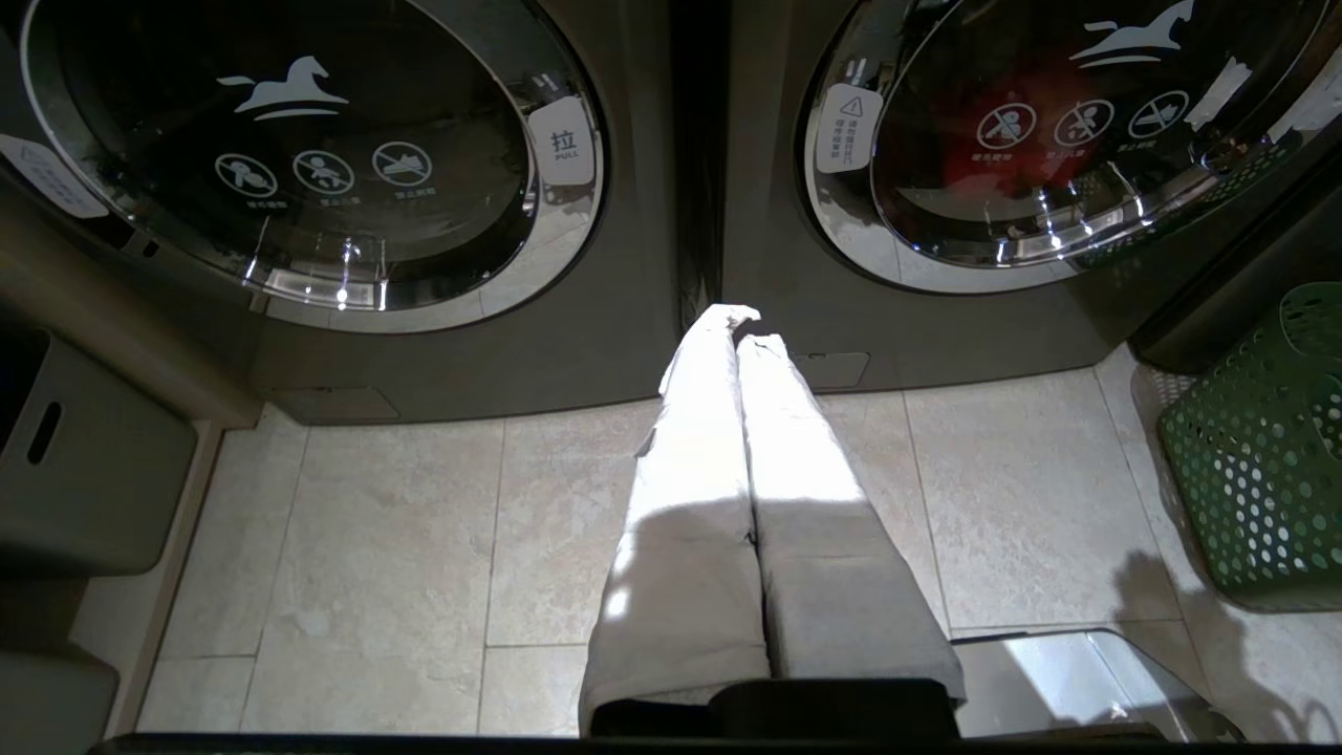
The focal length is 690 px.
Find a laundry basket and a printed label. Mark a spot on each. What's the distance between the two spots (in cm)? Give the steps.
Laundry basket: pixel (1251, 428), depth ≈ 89.4 cm
Printed label: pixel (850, 111), depth ≈ 63.6 cm
Difference across the image ≈ 67.2 cm
Depth difference = 89.4 − 63.6 = 25.8 cm
Distance = √(difference across the image² + depth difference²) = √(67.2² + 25.8²) = 72.0 cm
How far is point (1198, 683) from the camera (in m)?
0.938
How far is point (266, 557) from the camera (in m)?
1.086
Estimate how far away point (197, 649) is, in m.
1.023
